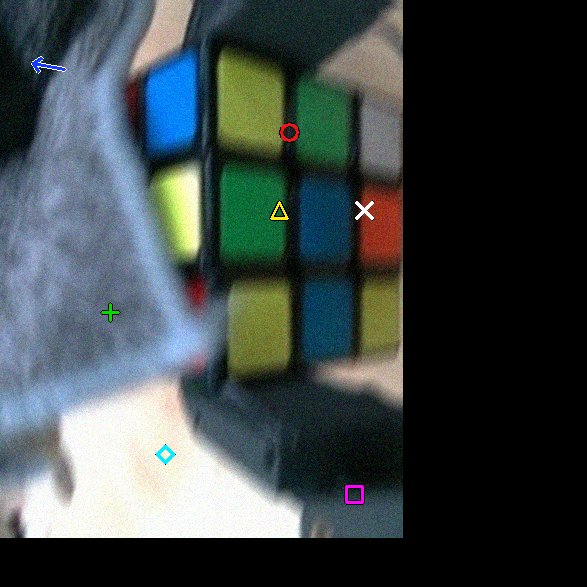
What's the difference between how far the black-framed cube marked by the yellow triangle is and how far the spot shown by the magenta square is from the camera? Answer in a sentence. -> Relative to the camera, the black-framed cube marked by the yellow triangle is deeper than the spot shown by the magenta square by 0.030 m.
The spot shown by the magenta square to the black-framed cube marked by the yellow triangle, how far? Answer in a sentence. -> In the real scene, the spot shown by the magenta square and the black-framed cube marked by the yellow triangle are separated by 0.048 m, point to point.
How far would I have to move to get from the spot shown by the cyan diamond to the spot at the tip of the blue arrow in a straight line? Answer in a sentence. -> The spot shown by the cyan diamond and the spot at the tip of the blue arrow sit about 0.249 m from each other.
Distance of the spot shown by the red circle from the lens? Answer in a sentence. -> Judging by eye, the spot shown by the red circle is 0.096 m from the camera.
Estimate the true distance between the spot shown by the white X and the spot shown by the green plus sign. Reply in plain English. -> Straight-line distance, the spot shown by the white X to the spot shown by the green plus sign: 0.053 m.
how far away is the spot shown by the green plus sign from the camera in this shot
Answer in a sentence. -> From the viewpoint of this photo, the spot shown by the green plus sign is 0.096 m away.
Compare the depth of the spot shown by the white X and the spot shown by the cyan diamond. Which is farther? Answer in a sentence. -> Given the spot shown by the white X and the spot shown by the cyan diamond, the farther one from the lens is the spot shown by the cyan diamond.
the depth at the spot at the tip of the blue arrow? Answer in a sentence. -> The range from the camera to the spot at the tip of the blue arrow is 0.123 m.
